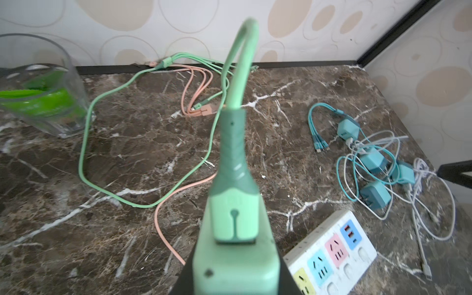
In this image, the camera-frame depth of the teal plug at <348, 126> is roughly thirty-nine centimetres.
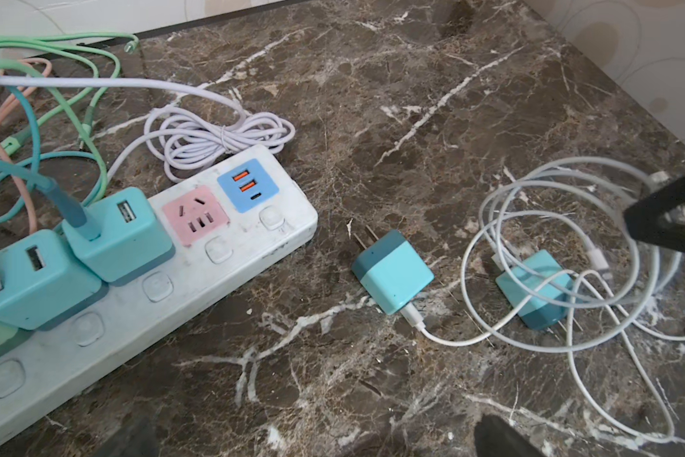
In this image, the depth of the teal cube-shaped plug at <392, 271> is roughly twenty-three centimetres.
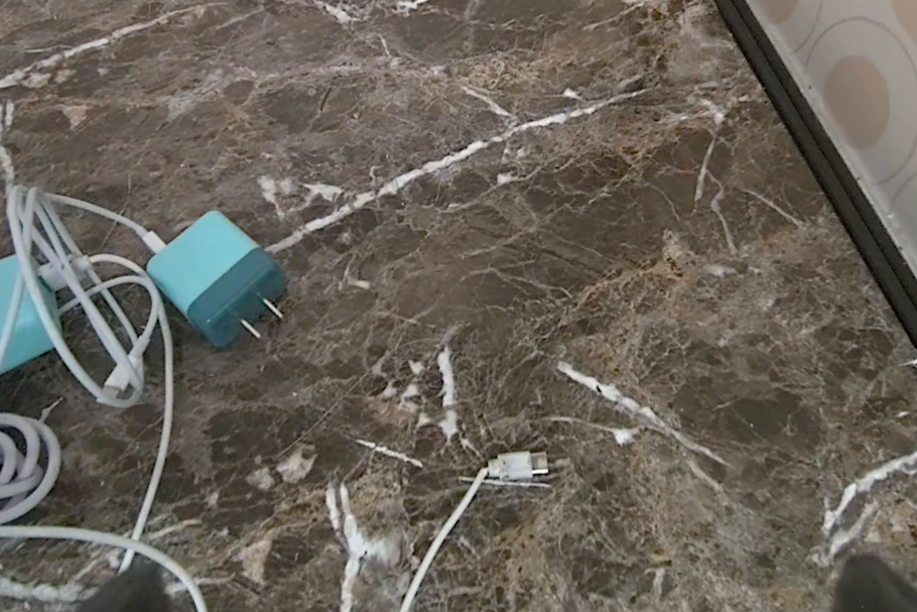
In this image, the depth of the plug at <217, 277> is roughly thirty centimetres.
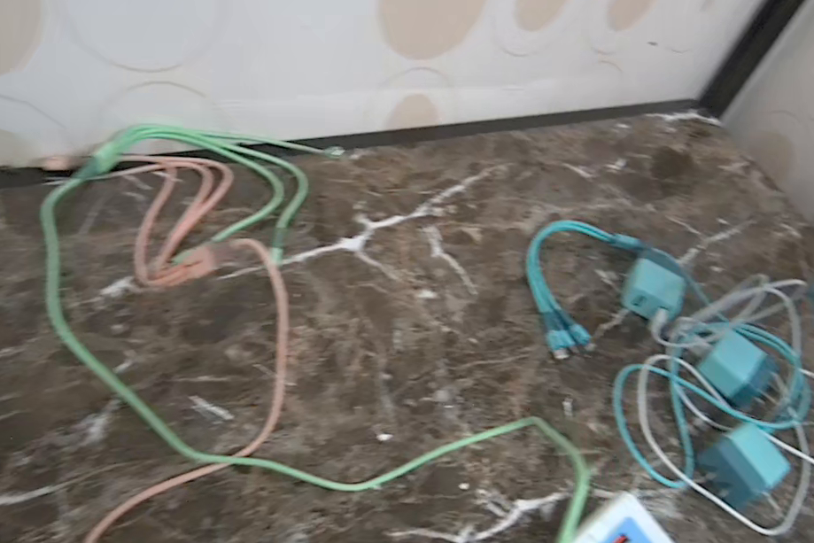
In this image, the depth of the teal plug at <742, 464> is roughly forty centimetres.
